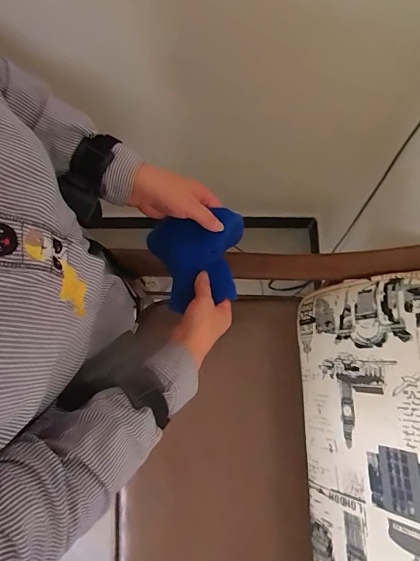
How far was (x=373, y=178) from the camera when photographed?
2.837 ft

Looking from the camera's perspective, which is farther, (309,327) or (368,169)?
(368,169)

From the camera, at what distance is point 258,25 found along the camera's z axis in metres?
0.655

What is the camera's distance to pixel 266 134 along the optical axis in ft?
2.979

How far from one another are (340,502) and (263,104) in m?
0.786

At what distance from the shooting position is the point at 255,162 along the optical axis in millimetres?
998

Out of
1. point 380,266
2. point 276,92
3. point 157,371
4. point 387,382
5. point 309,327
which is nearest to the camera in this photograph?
point 157,371

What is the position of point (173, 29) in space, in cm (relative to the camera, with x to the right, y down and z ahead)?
(-7.2, -49.4, 74.5)

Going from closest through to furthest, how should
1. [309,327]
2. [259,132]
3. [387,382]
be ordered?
1. [387,382]
2. [309,327]
3. [259,132]

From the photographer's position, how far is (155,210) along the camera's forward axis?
455mm

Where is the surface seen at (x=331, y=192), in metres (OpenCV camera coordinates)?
(0.311, -0.225, 0.968)

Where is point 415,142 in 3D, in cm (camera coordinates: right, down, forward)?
(40.5, -27.0, 74.2)

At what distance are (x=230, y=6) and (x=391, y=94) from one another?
0.311 m

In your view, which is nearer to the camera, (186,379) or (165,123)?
(186,379)

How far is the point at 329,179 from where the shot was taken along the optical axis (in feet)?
3.067

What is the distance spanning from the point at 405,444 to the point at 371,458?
2.59 inches

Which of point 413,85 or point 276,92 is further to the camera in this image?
point 276,92

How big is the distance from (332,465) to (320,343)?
0.662 ft

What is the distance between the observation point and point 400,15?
0.482 metres

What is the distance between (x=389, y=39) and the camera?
53.6cm

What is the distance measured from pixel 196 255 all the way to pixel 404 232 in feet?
2.092

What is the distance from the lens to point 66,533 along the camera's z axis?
275 mm

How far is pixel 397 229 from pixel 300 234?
0.424 meters
